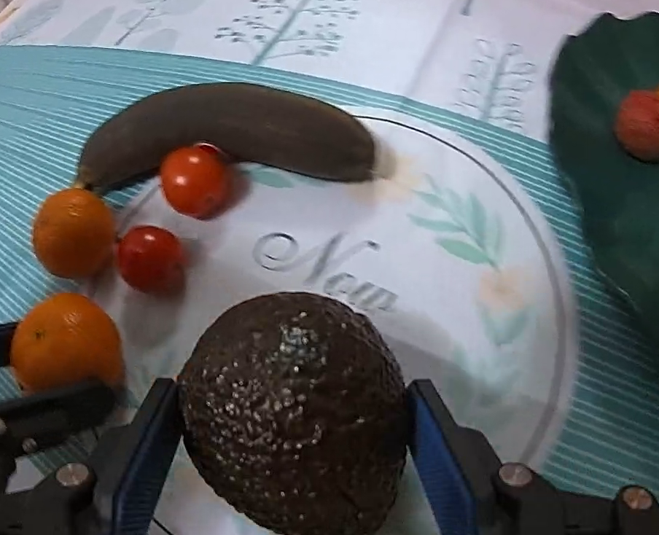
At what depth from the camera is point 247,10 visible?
0.841 ft

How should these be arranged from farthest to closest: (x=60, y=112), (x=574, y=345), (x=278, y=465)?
(x=60, y=112) → (x=574, y=345) → (x=278, y=465)

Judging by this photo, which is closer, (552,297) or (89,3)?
(552,297)

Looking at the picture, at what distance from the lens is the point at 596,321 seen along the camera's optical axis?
0.144 metres

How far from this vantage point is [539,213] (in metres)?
0.166

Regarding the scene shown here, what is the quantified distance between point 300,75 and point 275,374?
174mm

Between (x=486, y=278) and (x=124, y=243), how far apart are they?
0.138 metres

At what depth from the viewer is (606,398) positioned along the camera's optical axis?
132 mm

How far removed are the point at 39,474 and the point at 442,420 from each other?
16.2 centimetres

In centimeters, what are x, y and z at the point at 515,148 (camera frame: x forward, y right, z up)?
(18.1, 8.3, 5.3)

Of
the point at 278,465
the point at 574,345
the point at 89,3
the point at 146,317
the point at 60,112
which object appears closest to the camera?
the point at 278,465

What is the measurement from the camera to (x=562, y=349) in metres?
0.142

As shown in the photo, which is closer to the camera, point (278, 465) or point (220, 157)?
point (278, 465)

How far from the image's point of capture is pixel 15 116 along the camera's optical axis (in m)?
0.252

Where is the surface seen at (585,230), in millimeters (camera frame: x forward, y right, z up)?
(133, 87, 12)

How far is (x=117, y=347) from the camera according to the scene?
146mm

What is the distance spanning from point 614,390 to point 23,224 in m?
0.288

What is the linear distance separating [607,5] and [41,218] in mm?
363

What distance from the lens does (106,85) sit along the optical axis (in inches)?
9.59

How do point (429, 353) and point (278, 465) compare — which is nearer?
point (278, 465)

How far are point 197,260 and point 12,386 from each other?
10.9 cm

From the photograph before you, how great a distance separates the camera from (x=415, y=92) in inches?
7.98

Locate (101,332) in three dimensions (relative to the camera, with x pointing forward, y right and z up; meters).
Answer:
(0.140, -0.079, -0.023)
